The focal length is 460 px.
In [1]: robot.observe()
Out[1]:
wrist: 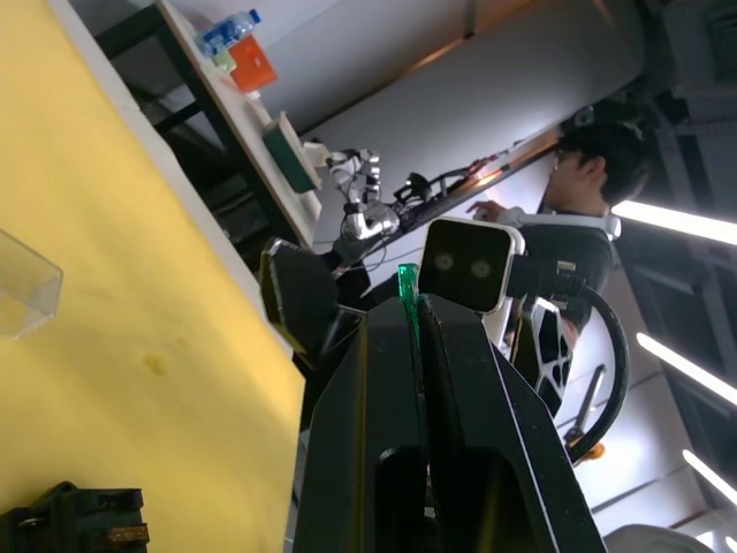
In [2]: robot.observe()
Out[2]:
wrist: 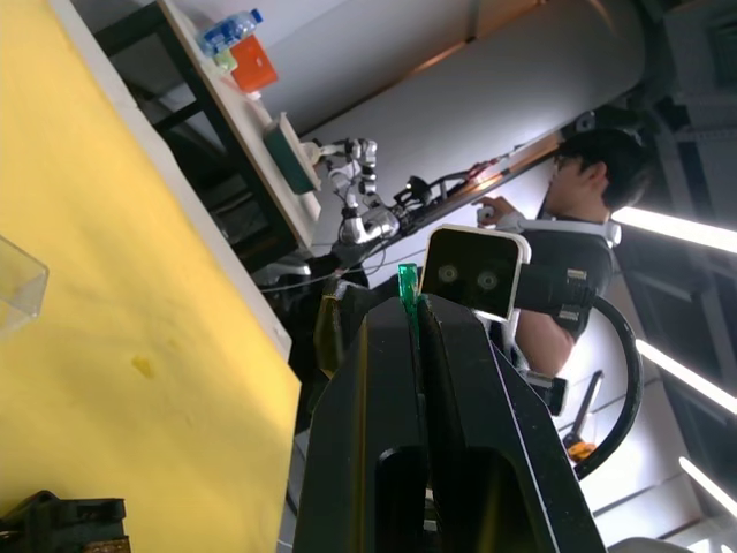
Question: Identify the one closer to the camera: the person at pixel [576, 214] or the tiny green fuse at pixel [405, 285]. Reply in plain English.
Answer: The tiny green fuse, I think.

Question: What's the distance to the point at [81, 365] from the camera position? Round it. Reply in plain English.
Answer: Somewhere near 27 cm.

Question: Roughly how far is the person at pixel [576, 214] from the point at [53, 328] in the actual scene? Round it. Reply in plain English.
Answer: Looks like 97 cm.

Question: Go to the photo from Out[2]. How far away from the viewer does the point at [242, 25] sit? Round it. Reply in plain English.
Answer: About 118 cm from the camera.

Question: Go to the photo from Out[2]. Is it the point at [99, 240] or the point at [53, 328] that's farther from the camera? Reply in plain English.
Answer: It would be the point at [99, 240].

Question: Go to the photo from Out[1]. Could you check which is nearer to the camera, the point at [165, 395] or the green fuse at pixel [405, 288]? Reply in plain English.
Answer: It's the green fuse at pixel [405, 288].

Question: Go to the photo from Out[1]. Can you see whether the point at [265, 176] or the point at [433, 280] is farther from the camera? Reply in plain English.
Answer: The point at [265, 176] is the more distant one.

